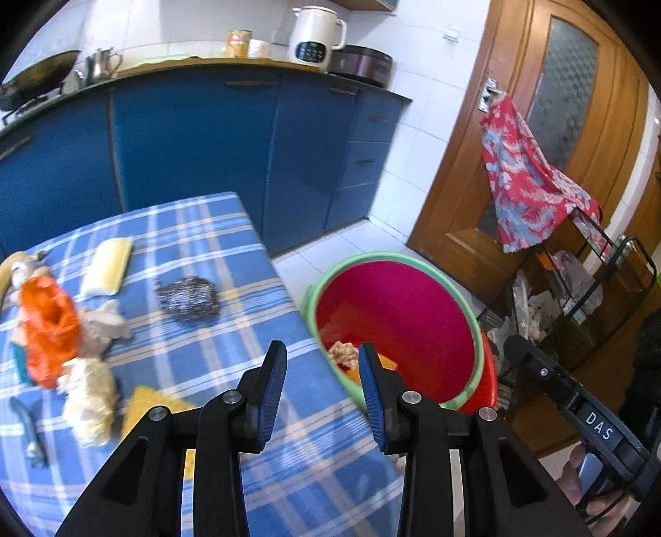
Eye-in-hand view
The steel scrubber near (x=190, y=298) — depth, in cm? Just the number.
19.9
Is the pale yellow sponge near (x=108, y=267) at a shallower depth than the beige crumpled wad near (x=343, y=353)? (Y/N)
Y.
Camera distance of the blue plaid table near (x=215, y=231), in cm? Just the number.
32.4
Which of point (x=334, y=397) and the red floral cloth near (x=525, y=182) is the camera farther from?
red floral cloth near (x=525, y=182)
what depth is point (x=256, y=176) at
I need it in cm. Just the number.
74.6
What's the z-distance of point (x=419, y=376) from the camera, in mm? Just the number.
432
